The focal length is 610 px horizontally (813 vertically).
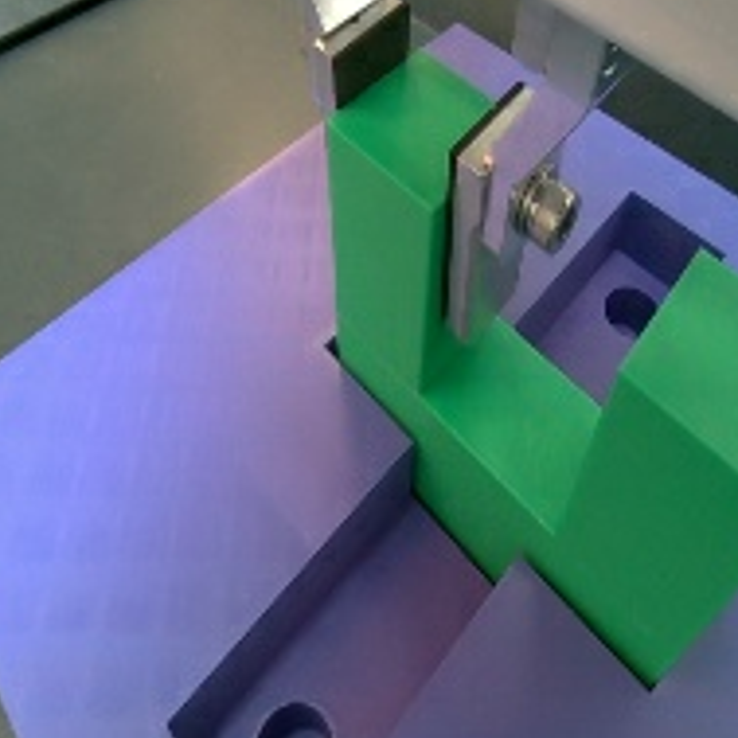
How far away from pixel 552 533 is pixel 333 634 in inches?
2.34

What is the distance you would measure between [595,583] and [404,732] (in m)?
0.047

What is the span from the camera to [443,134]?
12.5 centimetres

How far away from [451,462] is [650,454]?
58 mm

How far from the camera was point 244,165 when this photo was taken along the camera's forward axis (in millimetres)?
304

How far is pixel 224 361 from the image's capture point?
6.83 inches

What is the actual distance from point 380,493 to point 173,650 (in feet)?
0.184

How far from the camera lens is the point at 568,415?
0.148 metres

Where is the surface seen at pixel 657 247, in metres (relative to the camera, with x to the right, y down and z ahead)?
(0.100, -0.031, 0.207)

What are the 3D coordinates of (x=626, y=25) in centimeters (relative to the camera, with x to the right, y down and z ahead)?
(3.0, -3.0, 6.9)

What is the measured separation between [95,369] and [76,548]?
42mm

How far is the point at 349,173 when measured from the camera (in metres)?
0.129

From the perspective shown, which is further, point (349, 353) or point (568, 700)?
point (349, 353)

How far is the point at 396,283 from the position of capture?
0.134m

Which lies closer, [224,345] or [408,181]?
[408,181]

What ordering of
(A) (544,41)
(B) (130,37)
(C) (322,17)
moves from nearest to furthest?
(A) (544,41) < (C) (322,17) < (B) (130,37)

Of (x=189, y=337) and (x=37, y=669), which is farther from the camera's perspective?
(x=189, y=337)

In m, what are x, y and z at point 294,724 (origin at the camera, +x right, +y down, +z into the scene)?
(-0.019, 0.067, 0.153)

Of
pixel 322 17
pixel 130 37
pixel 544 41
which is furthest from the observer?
pixel 130 37

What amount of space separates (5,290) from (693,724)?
27.8cm

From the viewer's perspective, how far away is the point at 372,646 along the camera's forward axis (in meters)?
0.154

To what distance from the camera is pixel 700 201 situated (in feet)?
0.662

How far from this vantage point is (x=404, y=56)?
0.136m
